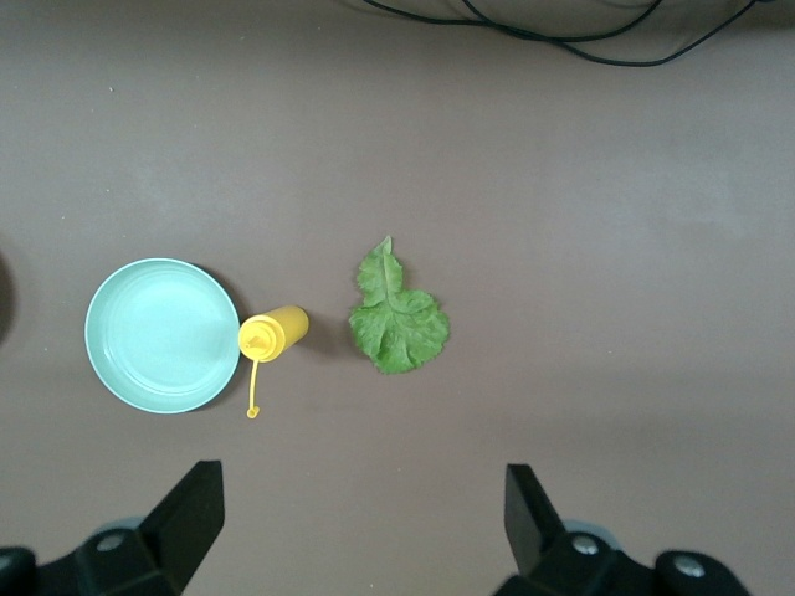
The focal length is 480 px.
Question: From the gripper camera's point of view, where exactly is the yellow squeeze bottle? Please answer with x, y, z in metres using the axes x right, y up, z forward.
Answer: (-0.131, -0.034, 0.469)

Question: Using the camera's axis convention (x right, y up, z forward), give the vector in metres that goes from the gripper's fingertips to the lettuce leaf.
Answer: (0.012, 0.023, 0.445)

